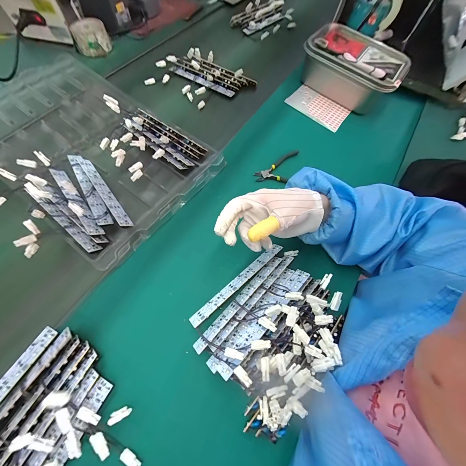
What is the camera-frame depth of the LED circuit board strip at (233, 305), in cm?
34.3
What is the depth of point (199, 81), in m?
0.564
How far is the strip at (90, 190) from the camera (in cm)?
40.1
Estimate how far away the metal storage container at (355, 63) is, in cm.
56.1
